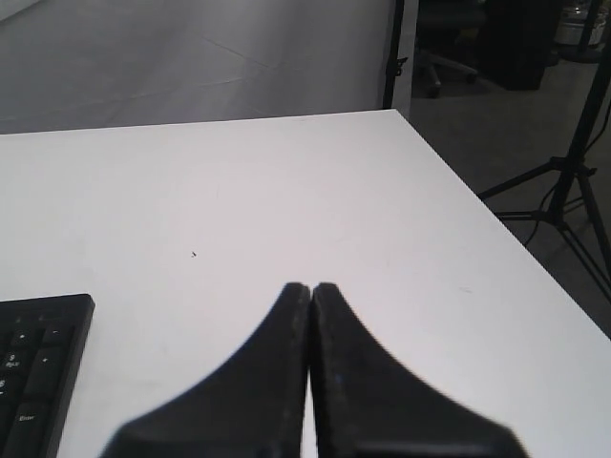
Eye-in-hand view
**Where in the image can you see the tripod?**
[568, 182]

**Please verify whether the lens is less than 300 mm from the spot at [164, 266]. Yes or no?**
No

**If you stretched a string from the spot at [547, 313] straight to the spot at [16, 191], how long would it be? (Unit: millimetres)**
518 mm

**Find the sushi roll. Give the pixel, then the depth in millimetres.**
I can't see the sushi roll here.

